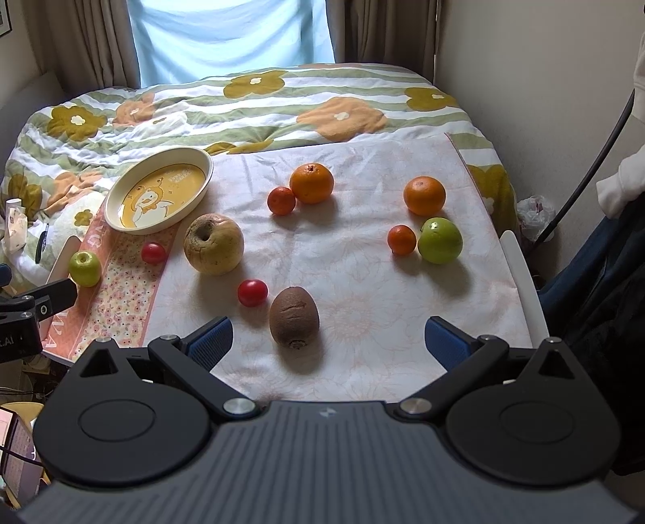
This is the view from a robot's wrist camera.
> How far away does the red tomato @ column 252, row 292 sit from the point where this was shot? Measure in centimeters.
Looks like 31.2 cm.
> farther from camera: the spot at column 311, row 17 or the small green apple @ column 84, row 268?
Probably the spot at column 311, row 17.
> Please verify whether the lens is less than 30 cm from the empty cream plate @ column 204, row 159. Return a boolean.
False
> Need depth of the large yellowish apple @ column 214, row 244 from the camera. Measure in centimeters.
About 31.1 cm from the camera.
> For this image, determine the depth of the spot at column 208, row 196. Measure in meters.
Around 0.438 m.
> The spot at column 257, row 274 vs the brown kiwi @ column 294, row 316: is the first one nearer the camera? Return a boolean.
False
